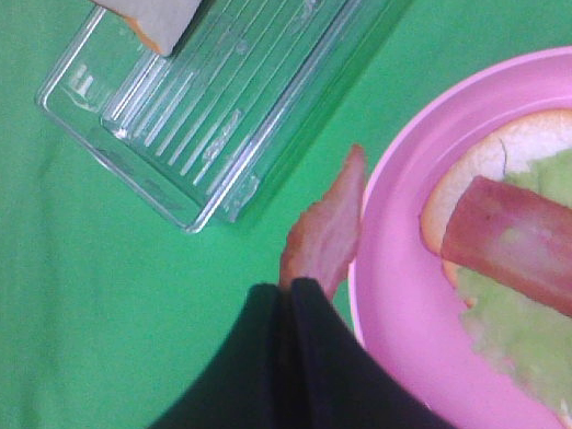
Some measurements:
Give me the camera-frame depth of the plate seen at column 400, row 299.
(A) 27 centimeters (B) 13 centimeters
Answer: A
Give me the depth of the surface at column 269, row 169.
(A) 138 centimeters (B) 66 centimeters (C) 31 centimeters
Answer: C
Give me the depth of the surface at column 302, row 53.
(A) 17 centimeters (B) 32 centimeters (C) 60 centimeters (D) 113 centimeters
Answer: B
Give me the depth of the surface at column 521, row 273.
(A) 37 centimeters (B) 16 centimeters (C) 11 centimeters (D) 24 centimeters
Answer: D
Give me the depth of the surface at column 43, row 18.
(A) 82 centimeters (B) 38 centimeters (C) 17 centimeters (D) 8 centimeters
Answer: B
